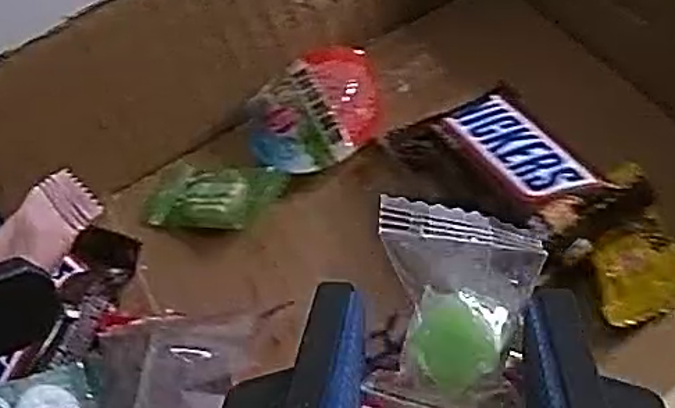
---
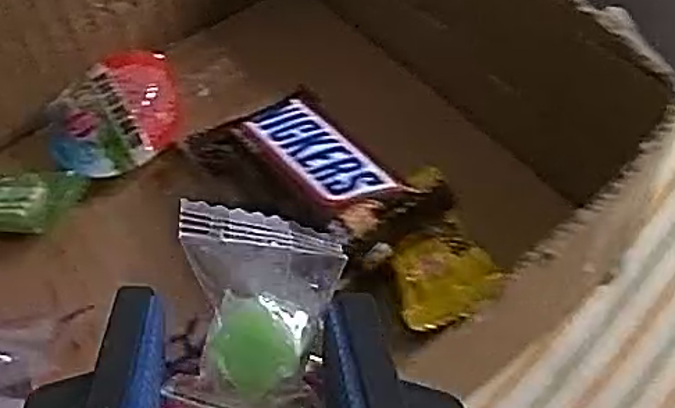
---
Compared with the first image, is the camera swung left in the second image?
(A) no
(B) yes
(A)
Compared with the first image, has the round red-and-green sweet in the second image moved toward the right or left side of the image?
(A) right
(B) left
(B)
